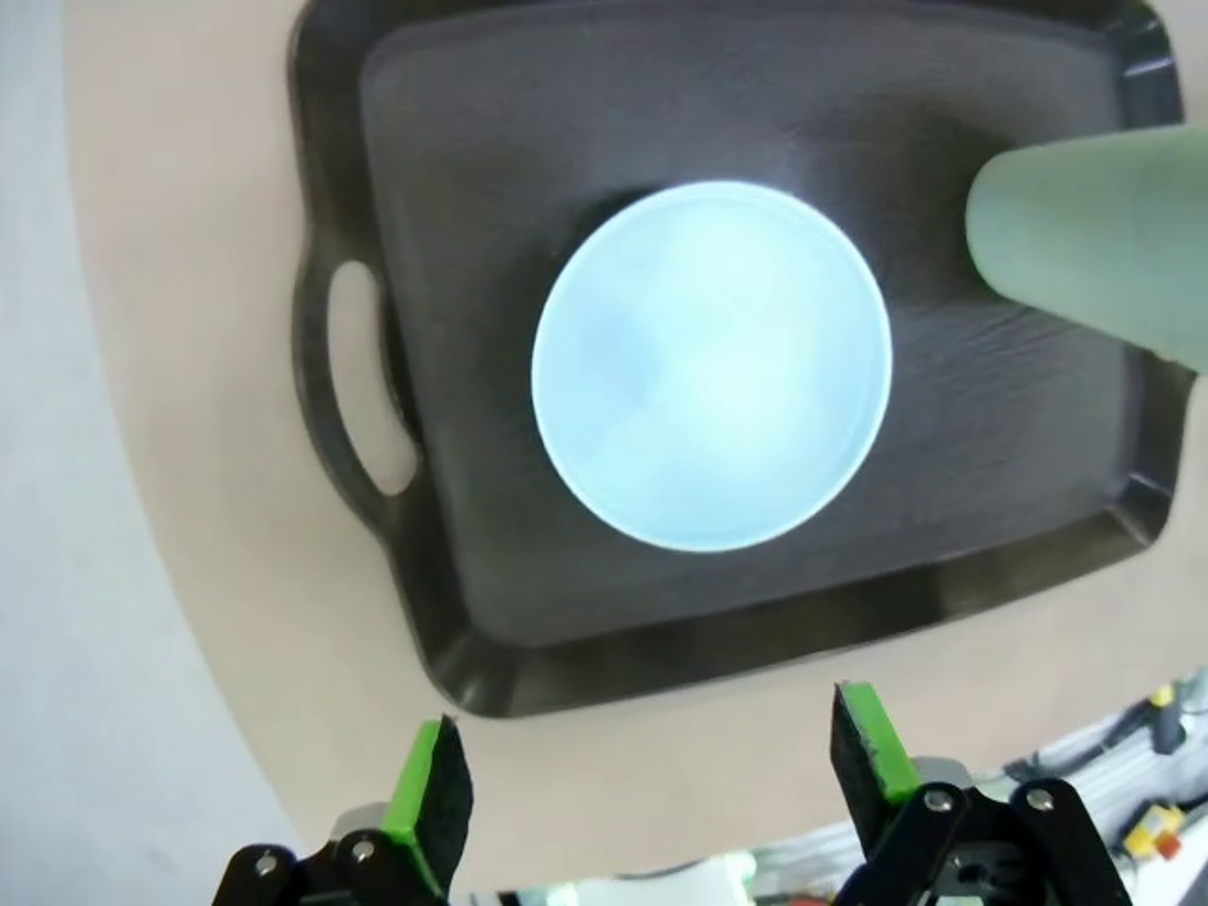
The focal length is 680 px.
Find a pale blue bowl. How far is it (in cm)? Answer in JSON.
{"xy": [714, 350], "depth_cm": 23.0}
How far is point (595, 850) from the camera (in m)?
0.35
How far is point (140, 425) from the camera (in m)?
0.22
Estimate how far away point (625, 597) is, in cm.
28.6
